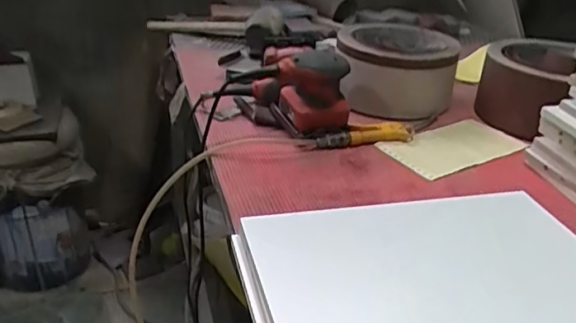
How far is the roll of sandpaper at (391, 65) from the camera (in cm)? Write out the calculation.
Edge pixels: (336, 49), (460, 49)
Real size: about 24.0 cm
Size in the image = 460 - 336 = 124 px
Focal length: about 560 px
Depth = focal length * real size / size in the image = 560 * 24.0 / 124 = 108.4 cm
